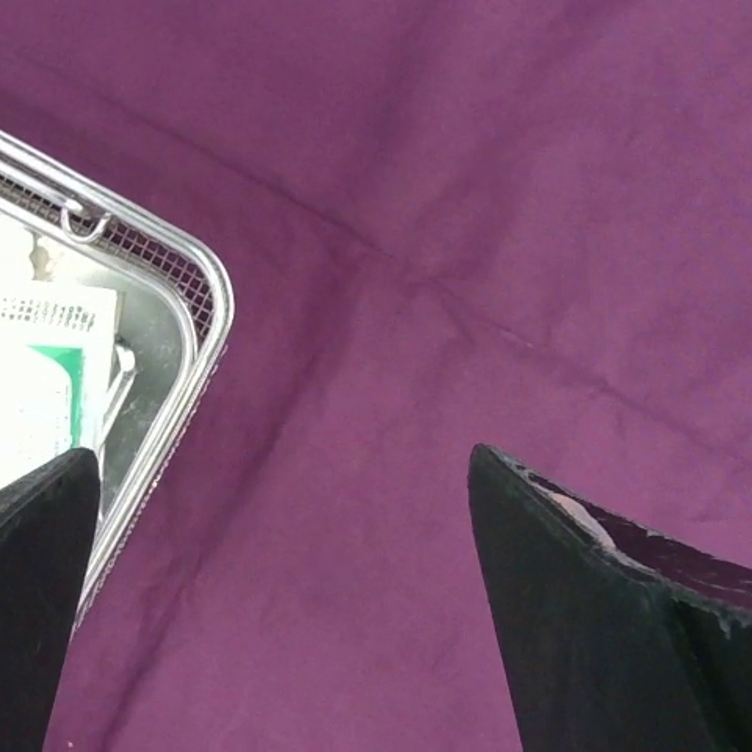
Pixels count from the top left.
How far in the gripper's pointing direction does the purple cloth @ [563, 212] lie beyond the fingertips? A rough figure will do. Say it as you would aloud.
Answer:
Fifteen centimetres.
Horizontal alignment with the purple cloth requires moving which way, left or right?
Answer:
Right.
